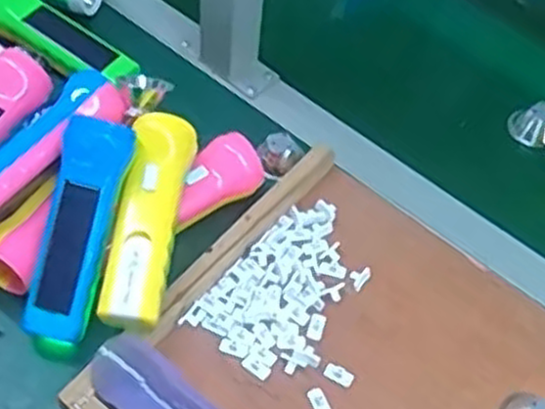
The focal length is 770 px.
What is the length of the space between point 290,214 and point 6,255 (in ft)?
0.715

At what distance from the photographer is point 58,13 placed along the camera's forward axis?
74.7 cm

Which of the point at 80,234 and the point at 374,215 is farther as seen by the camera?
the point at 374,215

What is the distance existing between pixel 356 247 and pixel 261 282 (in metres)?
0.083

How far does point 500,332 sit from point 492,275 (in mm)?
48

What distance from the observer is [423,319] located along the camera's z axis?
22.53 inches

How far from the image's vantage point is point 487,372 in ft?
1.816

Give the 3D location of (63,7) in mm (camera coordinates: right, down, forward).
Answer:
(-198, -185, 737)

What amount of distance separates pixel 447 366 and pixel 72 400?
0.865 feet

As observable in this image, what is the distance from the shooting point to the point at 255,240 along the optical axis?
595mm

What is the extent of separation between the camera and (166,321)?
1.799 feet

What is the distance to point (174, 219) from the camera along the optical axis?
1.845 ft

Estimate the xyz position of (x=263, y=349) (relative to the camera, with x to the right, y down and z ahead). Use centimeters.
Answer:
(-0.6, 10.4, 54.8)

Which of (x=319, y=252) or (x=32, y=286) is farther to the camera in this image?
(x=319, y=252)

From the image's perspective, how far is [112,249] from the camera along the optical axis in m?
0.533

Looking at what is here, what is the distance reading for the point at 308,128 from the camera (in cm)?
69.7

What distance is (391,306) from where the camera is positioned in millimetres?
576

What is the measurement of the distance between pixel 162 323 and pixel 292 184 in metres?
0.159

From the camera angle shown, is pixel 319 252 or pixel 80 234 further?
pixel 319 252

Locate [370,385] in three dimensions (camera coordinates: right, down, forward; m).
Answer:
(0.069, 0.127, 0.539)

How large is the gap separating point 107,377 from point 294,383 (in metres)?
0.130
